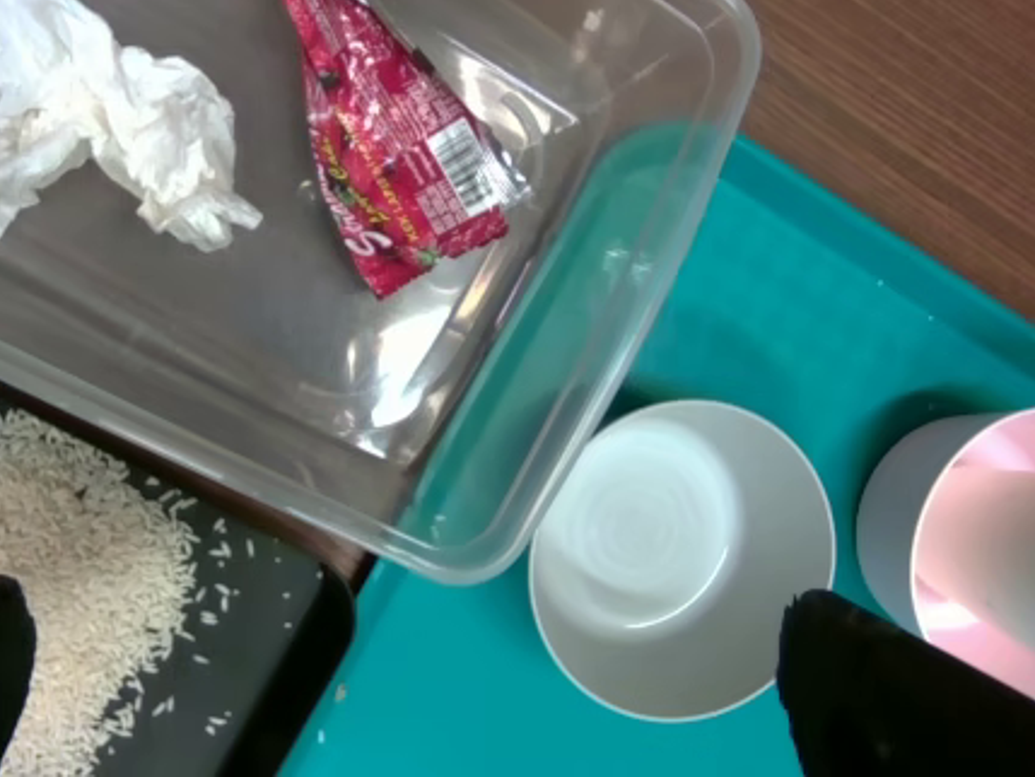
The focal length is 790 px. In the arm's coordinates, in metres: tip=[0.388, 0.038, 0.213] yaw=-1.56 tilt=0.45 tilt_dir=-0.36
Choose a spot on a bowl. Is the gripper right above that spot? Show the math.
Bowl: at (683, 544)
Going straight down, the gripper lands at: (311, 408)
Offset right in the picture ≈ 0.156 m
Offset up in the picture ≈ -0.059 m
Picture right, in the arm's axes = (cos(yaw), sin(yaw)) = (cos(-1.56), sin(-1.56)) = (0.011, -1.000)
Picture up, in the arm's axes = (-sin(yaw), cos(yaw)) = (1.000, 0.011)
Move = offset right × picture right + offset up × picture up = 0.156 × (0.011, -1.000) + (-0.059) × (1.000, 0.011) = (-0.057, -0.157) m
Target = tip + move = (0.388, 0.038) + (-0.057, -0.157) = (0.331, -0.119) m
Length of the move = √((-0.057)² + (-0.157)²) = 0.167 m
Lined up (within 0.02 m)? 0.167 ≥ 0.02, so no
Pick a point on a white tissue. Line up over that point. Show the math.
White tissue: at (83, 97)
Going straight down, the gripper lands at: (311, 408)
Offset right in the picture ≈ -0.073 m
Offset up in the picture ≈ 0.103 m
Picture right, in the arm's axes = (cos(yaw), sin(yaw)) = (cos(-1.56), sin(-1.56)) = (0.011, -1.000)
Picture up, in the arm's axes = (-sin(yaw), cos(yaw)) = (1.000, 0.011)
Move = offset right × picture right + offset up × picture up = -0.073 × (0.011, -1.000) + 0.103 × (1.000, 0.011) = (0.102, 0.074) m
Target = tip + move = (0.388, 0.038) + (0.102, 0.074) = (0.490, 0.112) m
Length of the move = √(0.102² + 0.074²) = 0.126 m
Already lined up (within 0.02 m)? 0.126 ≥ 0.02, so no
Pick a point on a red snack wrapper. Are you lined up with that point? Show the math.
Red snack wrapper: at (416, 174)
Going straight down, the gripper lands at: (311, 408)
Offset right in the picture ≈ 0.036 m
Offset up in the picture ≈ 0.088 m
Picture right, in the arm's axes = (cos(yaw), sin(yaw)) = (cos(-1.56), sin(-1.56)) = (0.011, -1.000)
Picture up, in the arm's axes = (-sin(yaw), cos(yaw)) = (1.000, 0.011)
Move = offset right × picture right + offset up × picture up = 0.036 × (0.011, -1.000) + 0.088 × (1.000, 0.011) = (0.088, -0.035) m
Target = tip + move = (0.388, 0.038) + (0.088, -0.035) = (0.476, 0.003) m
Length of the move = √(0.088² + (-0.035)²) = 0.095 m
Lined up (within 0.02 m)? 0.095 ≥ 0.02, so no
